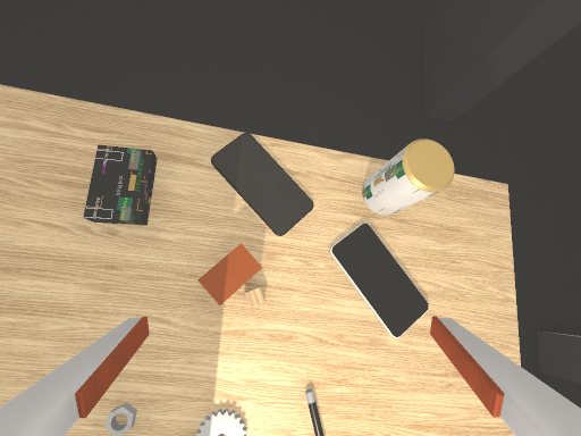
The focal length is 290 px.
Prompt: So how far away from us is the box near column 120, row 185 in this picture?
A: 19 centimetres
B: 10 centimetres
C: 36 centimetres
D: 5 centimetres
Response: C: 36 centimetres

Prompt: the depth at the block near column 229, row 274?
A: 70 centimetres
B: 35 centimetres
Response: B: 35 centimetres

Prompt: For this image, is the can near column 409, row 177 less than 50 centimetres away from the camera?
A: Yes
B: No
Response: A: Yes

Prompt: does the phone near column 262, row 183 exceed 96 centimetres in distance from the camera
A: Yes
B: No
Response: B: No

